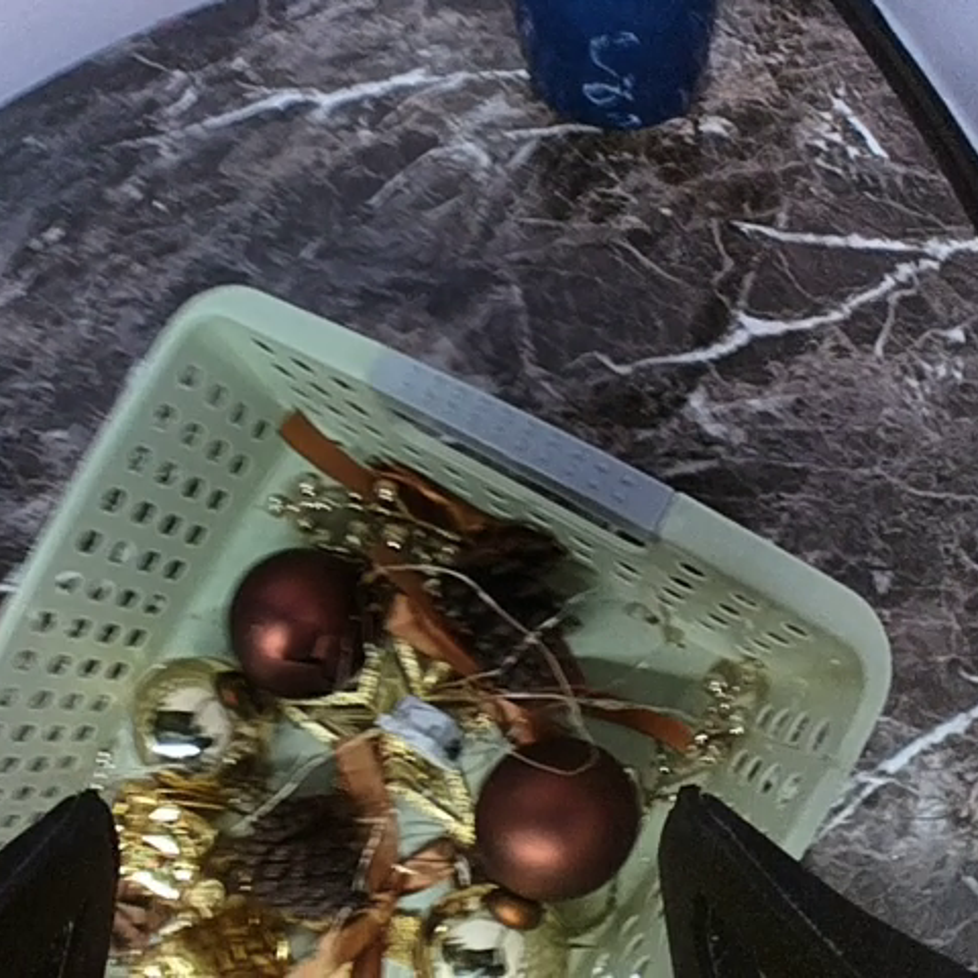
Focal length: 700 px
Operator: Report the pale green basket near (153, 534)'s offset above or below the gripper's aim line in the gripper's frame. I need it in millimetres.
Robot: down 22 mm
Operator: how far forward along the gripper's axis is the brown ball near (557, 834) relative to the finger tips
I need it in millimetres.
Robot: roughly 49 mm
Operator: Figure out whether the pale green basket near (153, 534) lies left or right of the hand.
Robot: left
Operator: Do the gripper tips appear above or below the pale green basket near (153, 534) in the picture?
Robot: below
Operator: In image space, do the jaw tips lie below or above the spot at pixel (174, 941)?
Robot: above
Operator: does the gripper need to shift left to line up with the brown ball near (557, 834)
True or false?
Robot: false
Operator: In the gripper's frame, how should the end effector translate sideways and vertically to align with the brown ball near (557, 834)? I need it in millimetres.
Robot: right 45 mm / down 67 mm
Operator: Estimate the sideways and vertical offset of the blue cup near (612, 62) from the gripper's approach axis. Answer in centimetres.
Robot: right 8.6 cm / up 13.9 cm
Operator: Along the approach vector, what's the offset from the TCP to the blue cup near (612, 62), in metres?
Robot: roughly 0.214 m
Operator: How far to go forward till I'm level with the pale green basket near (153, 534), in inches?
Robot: roughly 5.2 in
